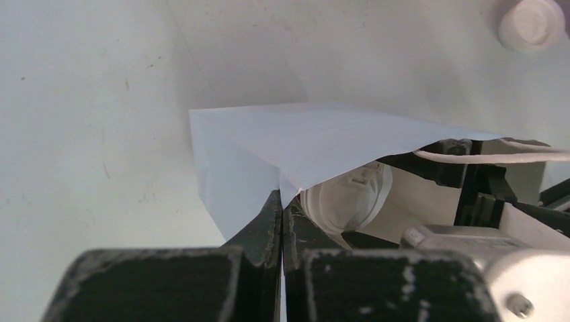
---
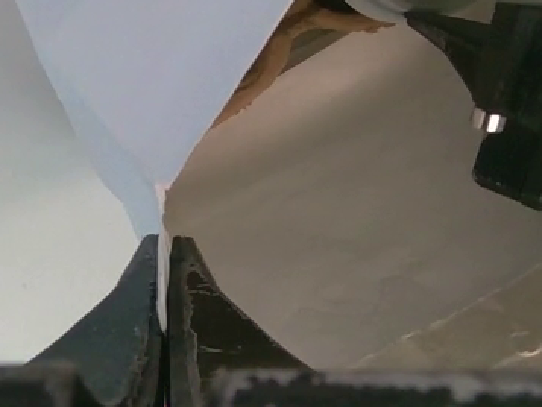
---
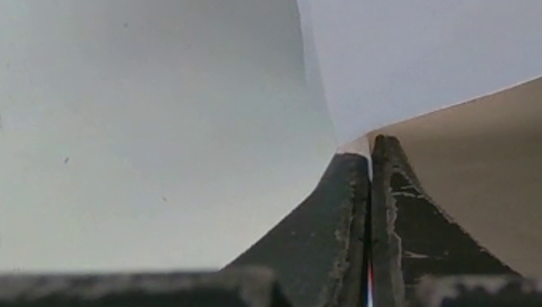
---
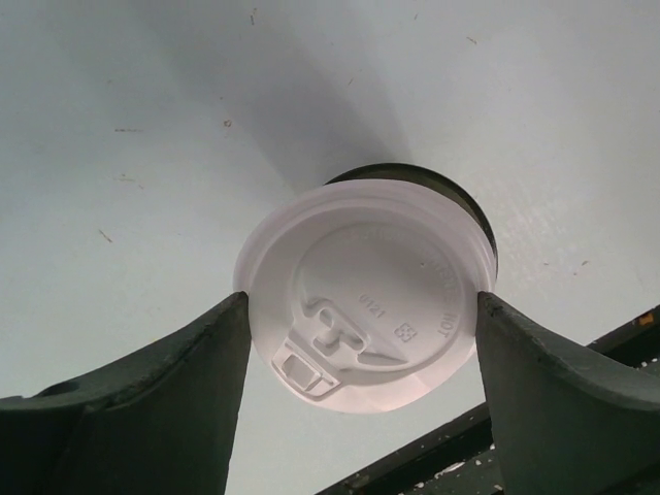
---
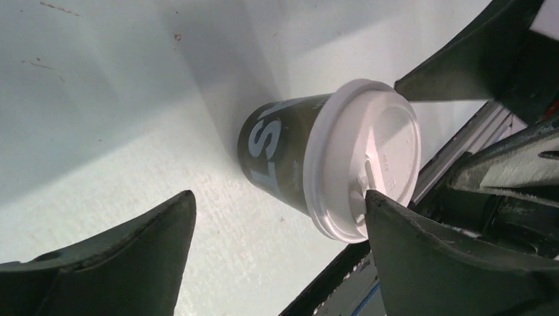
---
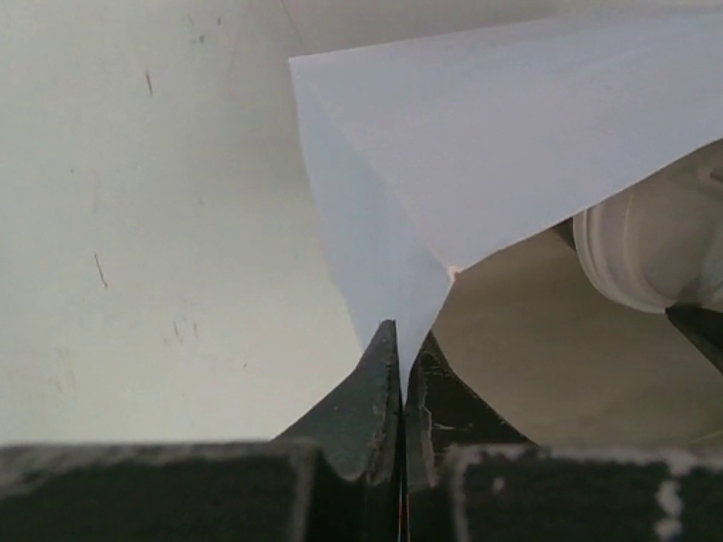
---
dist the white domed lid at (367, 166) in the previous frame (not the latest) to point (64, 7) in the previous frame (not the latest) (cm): 17
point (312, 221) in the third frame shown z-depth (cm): 10
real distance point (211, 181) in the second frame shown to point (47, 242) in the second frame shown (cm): 11
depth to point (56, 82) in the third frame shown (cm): 39
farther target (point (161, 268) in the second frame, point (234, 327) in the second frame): point (161, 268) in the second frame
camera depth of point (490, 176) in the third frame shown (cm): 36
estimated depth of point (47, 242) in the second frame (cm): 35
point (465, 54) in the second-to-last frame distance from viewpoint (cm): 20
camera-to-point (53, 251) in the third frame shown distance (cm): 39
